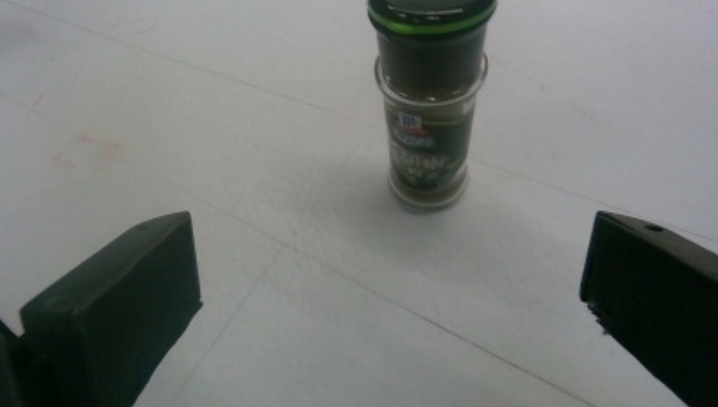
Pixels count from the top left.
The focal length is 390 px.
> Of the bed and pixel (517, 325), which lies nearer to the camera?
This image doesn't seem to have a bed in it.
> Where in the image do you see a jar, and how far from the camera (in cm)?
(431, 113), 14.5 centimetres
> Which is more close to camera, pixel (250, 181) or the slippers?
The camera can't see the slippers from here.
